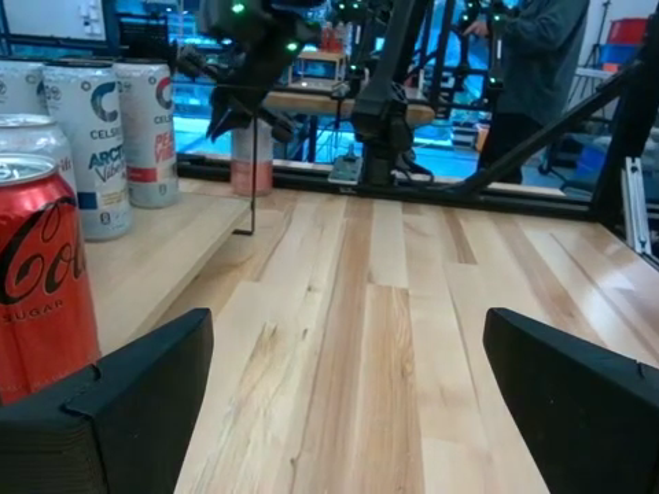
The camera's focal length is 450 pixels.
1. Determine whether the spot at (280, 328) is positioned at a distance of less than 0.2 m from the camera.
No.
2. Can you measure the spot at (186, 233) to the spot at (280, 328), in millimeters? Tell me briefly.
The distance from the spot at (186, 233) to the spot at (280, 328) is 145 mm.
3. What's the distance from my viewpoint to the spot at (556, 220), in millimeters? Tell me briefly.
The camera is separated from the spot at (556, 220) by 762 mm.
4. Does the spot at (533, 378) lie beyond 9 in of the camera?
No.
